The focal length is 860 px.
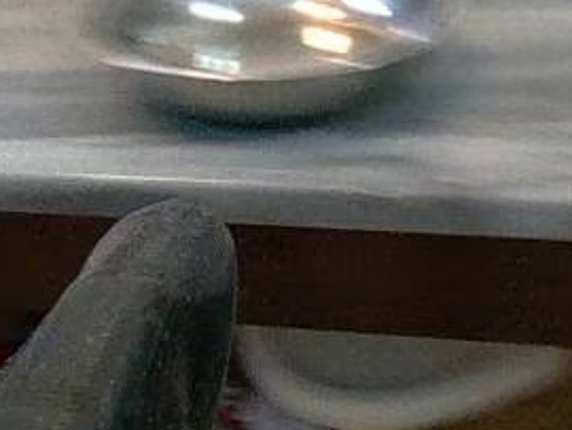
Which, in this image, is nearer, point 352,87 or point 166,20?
point 352,87

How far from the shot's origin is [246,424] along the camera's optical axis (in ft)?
2.53

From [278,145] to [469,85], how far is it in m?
0.08

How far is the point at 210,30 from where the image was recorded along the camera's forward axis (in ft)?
1.16

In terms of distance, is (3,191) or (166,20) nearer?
(3,191)

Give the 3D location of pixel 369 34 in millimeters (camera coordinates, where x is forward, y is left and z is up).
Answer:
(338, -33, 71)

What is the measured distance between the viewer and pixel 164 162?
0.29 m

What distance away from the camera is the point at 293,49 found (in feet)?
1.12

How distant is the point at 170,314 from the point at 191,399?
0.01 metres

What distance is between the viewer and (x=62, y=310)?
0.08m

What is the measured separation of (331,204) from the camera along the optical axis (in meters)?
0.27

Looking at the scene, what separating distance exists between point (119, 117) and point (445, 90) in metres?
0.12

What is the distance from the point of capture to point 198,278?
0.09m

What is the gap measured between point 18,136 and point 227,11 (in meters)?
0.10

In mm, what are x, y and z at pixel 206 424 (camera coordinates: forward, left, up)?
(90, 8, -21)

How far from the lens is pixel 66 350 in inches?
2.77

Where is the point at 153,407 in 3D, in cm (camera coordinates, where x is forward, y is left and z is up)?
(7.1, 1.0, -1.5)

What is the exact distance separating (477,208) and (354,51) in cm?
10.2

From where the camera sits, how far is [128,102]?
0.32 meters

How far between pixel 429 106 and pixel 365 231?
0.06 metres
